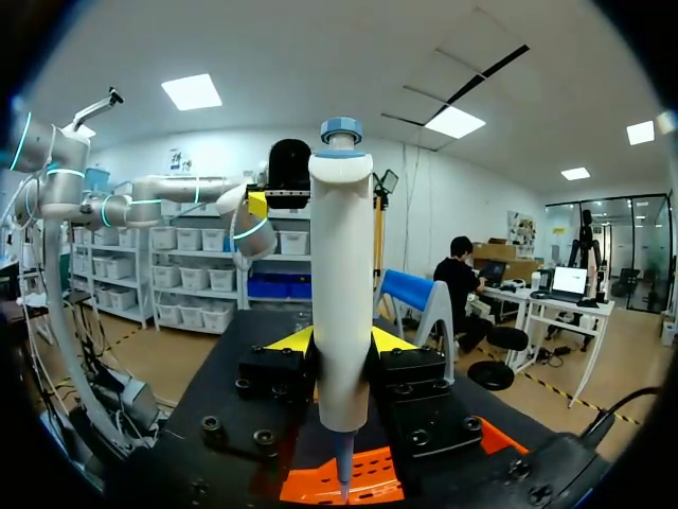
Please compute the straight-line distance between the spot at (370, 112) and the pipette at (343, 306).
2.75m
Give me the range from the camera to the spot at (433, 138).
2.74m
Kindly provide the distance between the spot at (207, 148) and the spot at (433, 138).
3.16m
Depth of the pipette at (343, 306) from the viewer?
0.09m
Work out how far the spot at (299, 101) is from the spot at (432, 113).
1.53m
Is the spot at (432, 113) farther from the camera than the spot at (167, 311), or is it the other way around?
the spot at (432, 113)
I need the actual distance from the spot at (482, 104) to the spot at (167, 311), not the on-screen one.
4.09m
